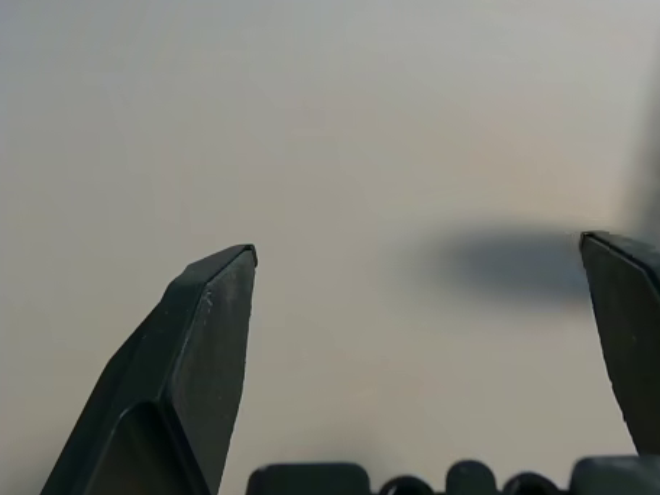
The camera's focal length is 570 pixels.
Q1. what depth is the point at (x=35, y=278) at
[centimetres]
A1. 23.9 cm.

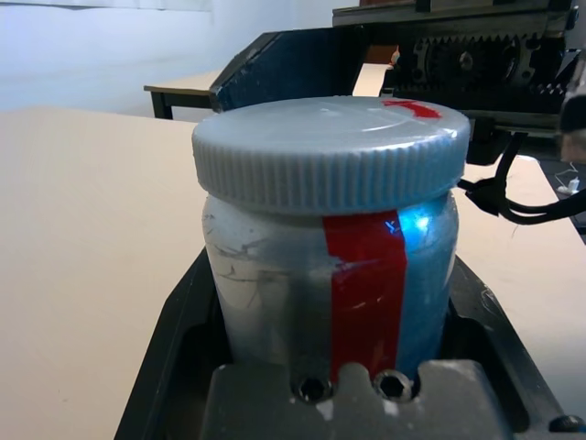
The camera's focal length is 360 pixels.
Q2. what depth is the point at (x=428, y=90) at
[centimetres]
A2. 13.6 cm.

